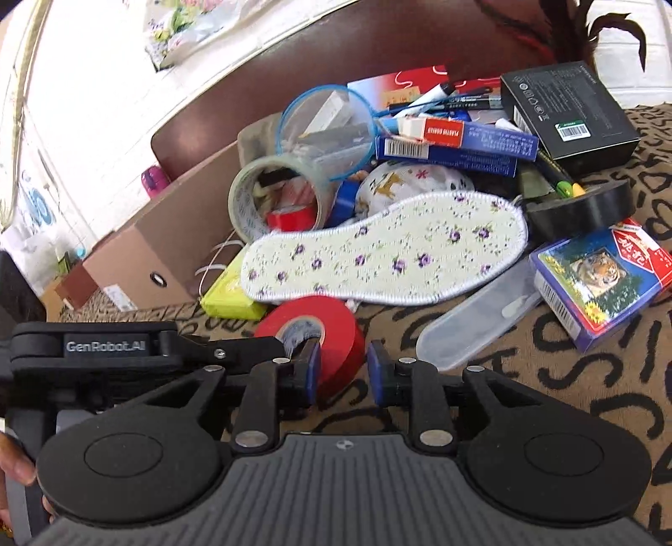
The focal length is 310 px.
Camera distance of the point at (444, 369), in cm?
Maybe 14.6 centimetres.
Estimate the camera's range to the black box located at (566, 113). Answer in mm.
It's 184 millimetres away.
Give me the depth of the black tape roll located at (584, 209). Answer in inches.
Somewhere near 5.1 inches.
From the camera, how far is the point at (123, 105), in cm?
54.2 centimetres from the camera.
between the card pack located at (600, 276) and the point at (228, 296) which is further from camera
The more distant is the point at (228, 296).
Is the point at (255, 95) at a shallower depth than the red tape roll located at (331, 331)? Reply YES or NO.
NO
